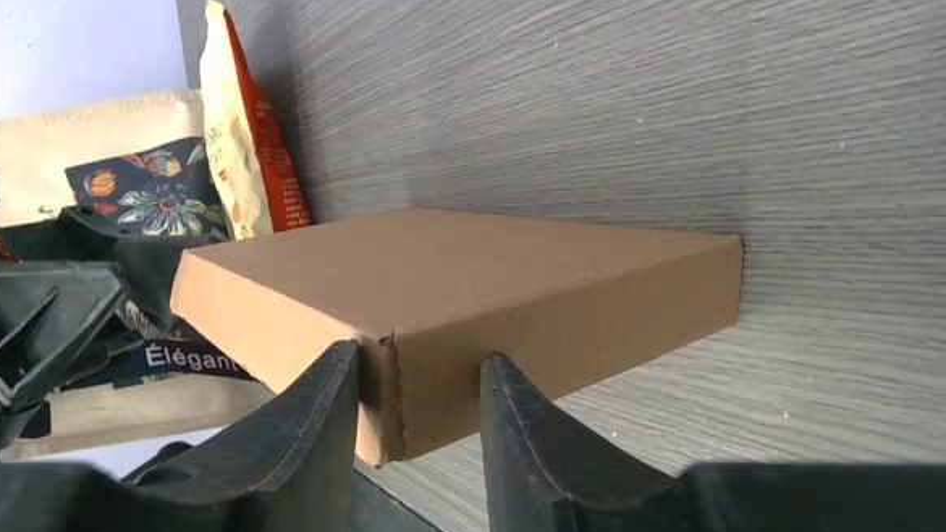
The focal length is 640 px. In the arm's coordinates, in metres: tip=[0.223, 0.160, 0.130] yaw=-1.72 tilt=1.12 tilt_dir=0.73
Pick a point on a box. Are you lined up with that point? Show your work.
Box: pixel (437, 288)
Spot straight below the gripper: (723, 286)
Gap right in the picture ≈ -0.020 m
Gap up in the picture ≈ 0.009 m
Picture right, in the arm's axes = (cos(yaw), sin(yaw)) = (cos(-1.72), sin(-1.72)) = (-0.149, -0.989)
Picture up, in the arm's axes = (-sin(yaw), cos(yaw)) = (0.989, -0.149)
Move = gap right * picture right + gap up * picture up = -0.020 * (-0.149, -0.989) + 0.009 * (0.989, -0.149) = (0.012, 0.018) m
Goal = tip + move = (0.223, 0.160) + (0.012, 0.018) = (0.235, 0.178) m
Distance to move = sqrt(0.012^2 + 0.018^2) = 0.022 m
Lined up (within 0.02 m)? 0.022 >= 0.02, so no
